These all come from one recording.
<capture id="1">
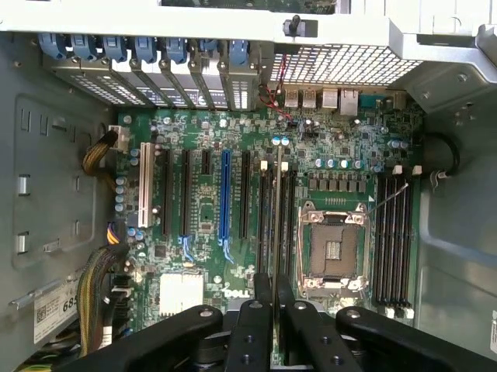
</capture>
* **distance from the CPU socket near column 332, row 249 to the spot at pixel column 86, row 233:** 9.5 in
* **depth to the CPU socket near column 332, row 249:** 12.7 in
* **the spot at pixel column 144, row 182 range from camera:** 12.1 in
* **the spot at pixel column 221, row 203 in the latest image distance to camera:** 12.3 in
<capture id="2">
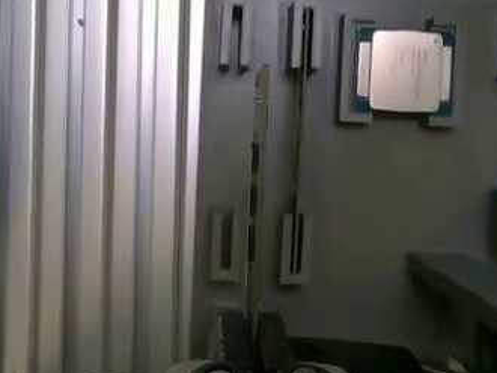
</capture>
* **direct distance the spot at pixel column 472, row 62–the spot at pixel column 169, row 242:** 7.6 in
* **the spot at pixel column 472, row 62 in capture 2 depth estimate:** 12.9 in
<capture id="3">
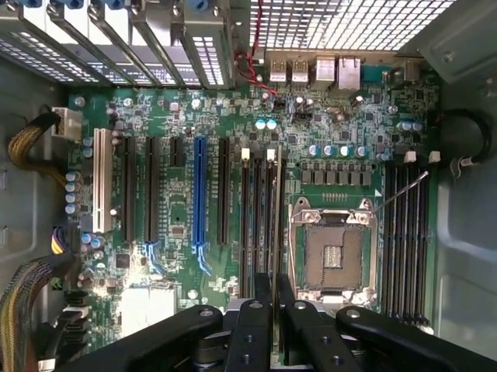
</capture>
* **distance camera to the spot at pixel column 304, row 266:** 10.4 in
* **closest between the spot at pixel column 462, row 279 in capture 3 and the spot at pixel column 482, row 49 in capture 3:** the spot at pixel column 482, row 49 in capture 3
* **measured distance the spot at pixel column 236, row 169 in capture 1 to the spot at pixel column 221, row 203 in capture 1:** 1.6 in
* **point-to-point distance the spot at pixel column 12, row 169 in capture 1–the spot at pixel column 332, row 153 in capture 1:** 10.7 in
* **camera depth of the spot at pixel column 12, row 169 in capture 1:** 7.4 in
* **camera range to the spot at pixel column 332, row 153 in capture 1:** 12.7 in
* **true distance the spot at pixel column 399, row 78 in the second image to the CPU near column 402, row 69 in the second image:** 0.2 in
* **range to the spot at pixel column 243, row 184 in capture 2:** 12.8 in
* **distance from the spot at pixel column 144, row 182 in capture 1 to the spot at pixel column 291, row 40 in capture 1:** 8.0 in
